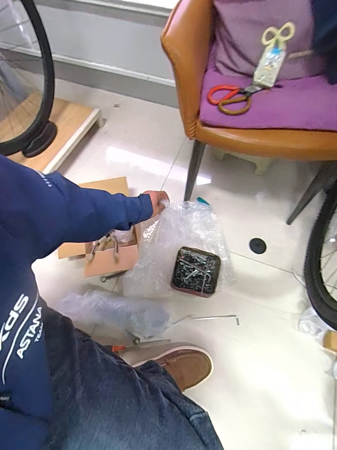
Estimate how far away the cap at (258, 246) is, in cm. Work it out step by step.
Edges: (248, 246), (266, 246)
True span across the view ≈ 7.1 cm
Apparent span = 266 - 248 = 18 px
Focal length ≈ 220 px
Depth = focal length · true span / apparent span = 220 · 7.1 / 18 = 86.8 cm
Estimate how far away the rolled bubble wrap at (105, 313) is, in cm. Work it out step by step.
Edges: (58, 302), (168, 324)
True span across the view ≈ 38.1 cm
Apparent span = √((168 - 58)² + (324 - 302)²) = 112 px
Depth = focal length · true span / apparent span = 220 · 38.1 / 112 = 74.8 cm
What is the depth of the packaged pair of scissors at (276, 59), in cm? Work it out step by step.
Edges: (287, 22), (260, 89)
True span across the view ≈ 18.4 cm
Apparent span = √((287 - 260)² + (89 - 22)²) = 72 px
Depth = focal length · true span / apparent span = 220 · 18.4 / 72 = 56.2 cm
